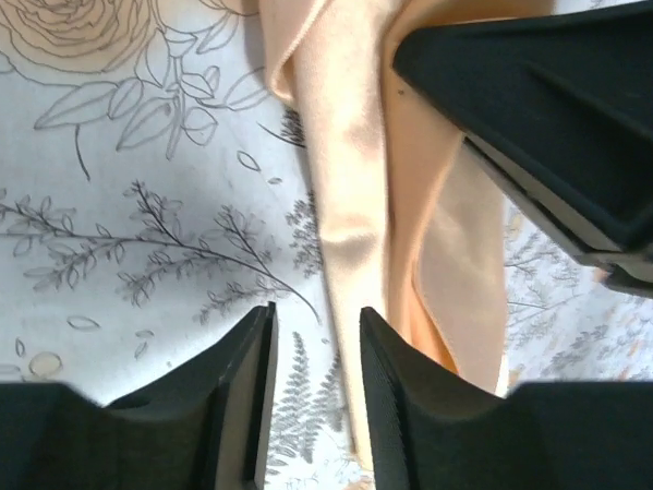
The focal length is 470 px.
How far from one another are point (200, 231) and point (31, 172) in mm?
45

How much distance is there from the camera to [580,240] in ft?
0.437

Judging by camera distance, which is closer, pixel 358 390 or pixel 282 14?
pixel 282 14

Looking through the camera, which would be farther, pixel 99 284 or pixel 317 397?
pixel 317 397

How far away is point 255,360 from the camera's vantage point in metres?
0.105

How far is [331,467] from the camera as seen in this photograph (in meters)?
0.225

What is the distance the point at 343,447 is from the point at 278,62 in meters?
0.180

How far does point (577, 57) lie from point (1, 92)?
0.135 metres

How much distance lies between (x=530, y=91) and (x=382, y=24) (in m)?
0.045

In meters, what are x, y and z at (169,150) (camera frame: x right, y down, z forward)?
(-0.040, -0.024, 0.120)

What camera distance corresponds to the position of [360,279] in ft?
0.557

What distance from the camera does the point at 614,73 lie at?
0.119m

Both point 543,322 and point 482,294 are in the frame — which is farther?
point 543,322

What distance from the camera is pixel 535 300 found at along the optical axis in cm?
29.2

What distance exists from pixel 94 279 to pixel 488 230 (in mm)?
145

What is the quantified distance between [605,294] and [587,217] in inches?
11.96

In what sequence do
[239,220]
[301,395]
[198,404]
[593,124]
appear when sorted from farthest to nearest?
[301,395], [239,220], [593,124], [198,404]

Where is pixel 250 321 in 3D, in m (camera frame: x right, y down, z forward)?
(-0.020, 0.020, 0.125)

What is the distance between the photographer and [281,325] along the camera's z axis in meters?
0.168

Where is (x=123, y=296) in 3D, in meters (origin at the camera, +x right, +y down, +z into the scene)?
(-0.056, 0.014, 0.127)

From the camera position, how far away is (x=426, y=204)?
0.151 m

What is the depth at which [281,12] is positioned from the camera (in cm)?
11.4

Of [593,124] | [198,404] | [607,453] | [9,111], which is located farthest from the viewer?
[593,124]
